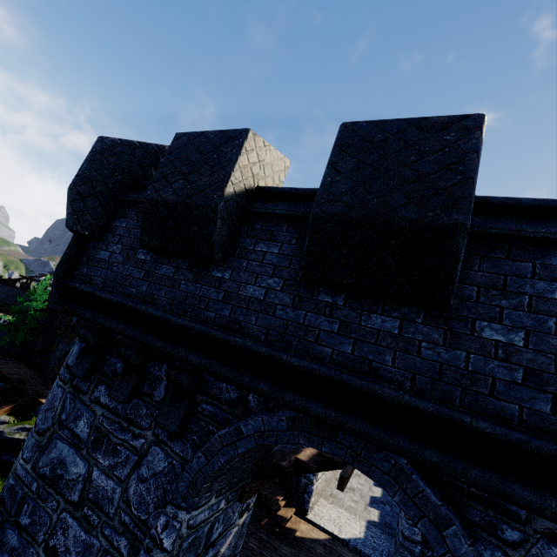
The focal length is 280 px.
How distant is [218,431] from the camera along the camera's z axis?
3383mm

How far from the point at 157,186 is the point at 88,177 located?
1931 mm

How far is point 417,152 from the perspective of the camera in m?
2.62

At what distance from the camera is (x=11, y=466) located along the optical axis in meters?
19.2

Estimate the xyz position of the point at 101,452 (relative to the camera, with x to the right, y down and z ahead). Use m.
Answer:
(-2.49, 2.46, 3.92)

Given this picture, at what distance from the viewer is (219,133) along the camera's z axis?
150 inches

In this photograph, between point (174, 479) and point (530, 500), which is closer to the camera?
point (530, 500)

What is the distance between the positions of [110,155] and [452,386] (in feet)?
20.0

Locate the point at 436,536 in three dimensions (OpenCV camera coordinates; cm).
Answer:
(133, 218, 235)

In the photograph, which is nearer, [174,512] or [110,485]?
[174,512]

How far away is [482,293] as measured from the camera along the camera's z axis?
2.49m

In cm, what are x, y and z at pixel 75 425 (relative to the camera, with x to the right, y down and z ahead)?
(-311, 224, 426)

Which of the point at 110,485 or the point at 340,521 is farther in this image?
the point at 340,521

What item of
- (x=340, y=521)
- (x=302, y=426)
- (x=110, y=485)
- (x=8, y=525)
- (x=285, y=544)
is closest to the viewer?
(x=302, y=426)

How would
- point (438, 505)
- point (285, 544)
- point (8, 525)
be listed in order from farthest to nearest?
point (285, 544)
point (8, 525)
point (438, 505)

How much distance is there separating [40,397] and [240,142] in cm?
3058

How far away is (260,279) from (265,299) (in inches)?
10.7

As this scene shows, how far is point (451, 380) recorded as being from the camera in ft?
7.71

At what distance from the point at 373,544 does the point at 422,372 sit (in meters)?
10.6

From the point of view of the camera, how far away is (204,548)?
11.8 ft

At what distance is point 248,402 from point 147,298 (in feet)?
6.57

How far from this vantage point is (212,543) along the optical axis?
12.4 feet

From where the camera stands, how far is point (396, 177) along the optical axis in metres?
2.61
